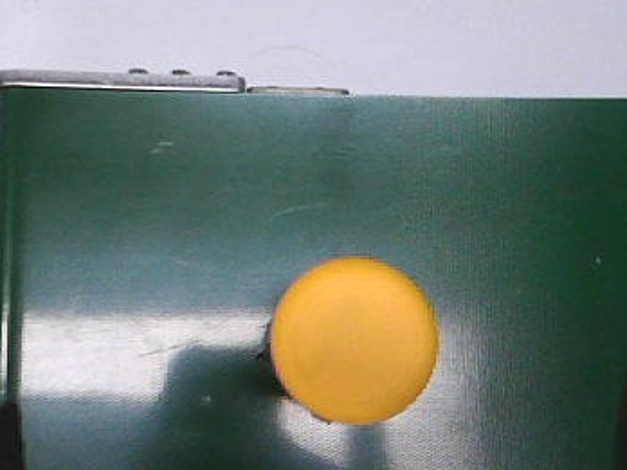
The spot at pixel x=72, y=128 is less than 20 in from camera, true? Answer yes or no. yes
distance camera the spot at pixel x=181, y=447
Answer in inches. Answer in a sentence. Measured from the camera, the spot at pixel x=181, y=447 is 9.3 in away.
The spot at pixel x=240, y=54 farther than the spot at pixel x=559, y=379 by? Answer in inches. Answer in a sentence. How much farther the spot at pixel x=240, y=54 is than the spot at pixel x=559, y=379 from the camera: 4.4 in.
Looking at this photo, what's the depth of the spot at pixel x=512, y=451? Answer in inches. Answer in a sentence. In camera coordinates, the spot at pixel x=512, y=451 has a depth of 9.5 in.
